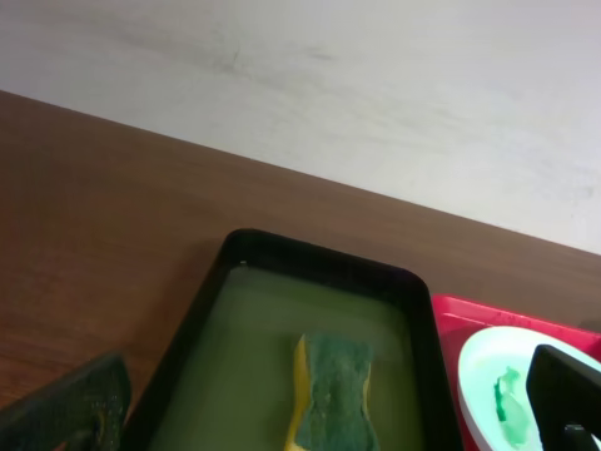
Find the real distance, not the image one, between point (296, 114) and point (251, 209). I get 17.8 cm.
How much distance separates the camera from point (251, 209)? About 50.3 cm.
point (296, 114) vs point (236, 377), which is further away Point (296, 114) is the more distant one.
At what distance from the camera does point (263, 51) appear? It's about 56.1 cm away.
At what distance from the camera does point (586, 322) appear? About 46.3 cm.
Between point (263, 51) and point (95, 233), what's the distance? ~32.8 cm
Let me know the depth of point (534, 103). It's roughly 54.6 cm from the lens.
What's the camera depth reading for point (95, 233)? Somewhere near 39.6 cm.
